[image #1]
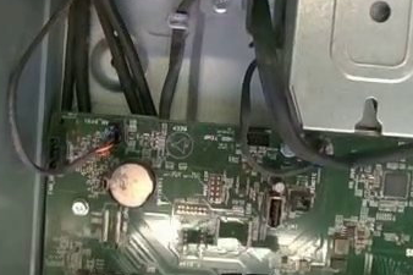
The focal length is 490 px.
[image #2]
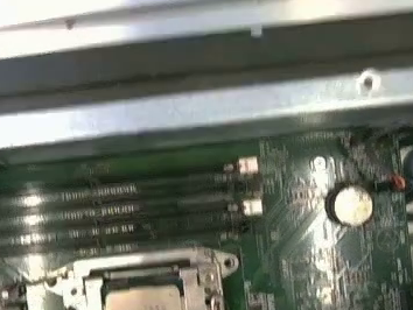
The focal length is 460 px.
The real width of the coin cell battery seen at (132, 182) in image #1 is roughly 2.3 cm.
